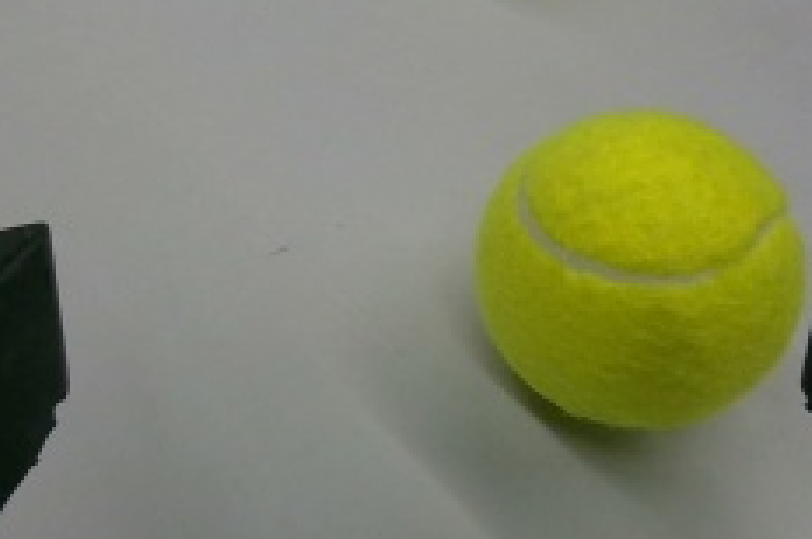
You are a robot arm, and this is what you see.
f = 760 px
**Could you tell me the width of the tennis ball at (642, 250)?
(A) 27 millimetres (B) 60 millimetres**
(B)

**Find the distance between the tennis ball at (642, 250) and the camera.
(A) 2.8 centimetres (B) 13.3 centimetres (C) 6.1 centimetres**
(B)

